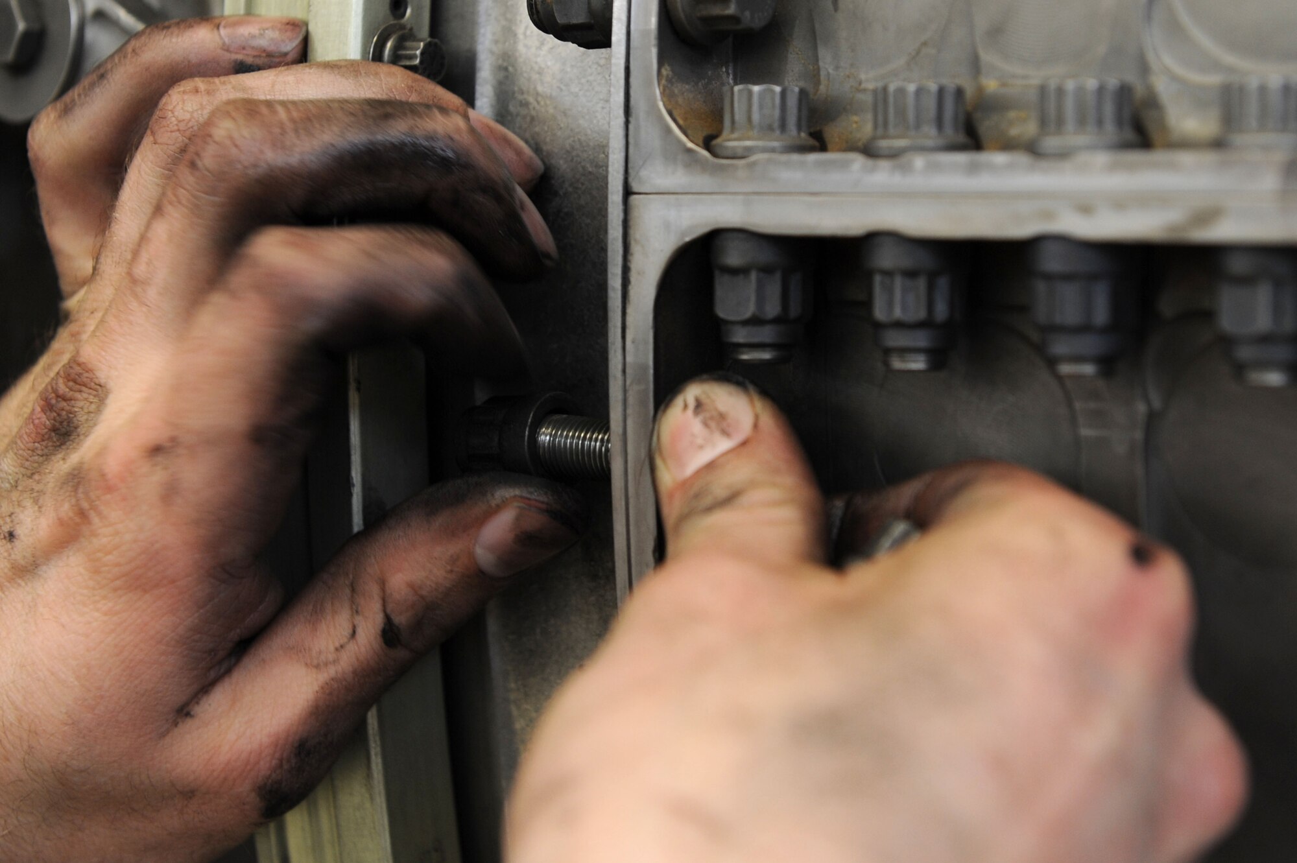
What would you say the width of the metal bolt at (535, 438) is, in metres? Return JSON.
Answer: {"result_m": 0.016}
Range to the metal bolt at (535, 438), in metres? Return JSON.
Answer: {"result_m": 0.296}
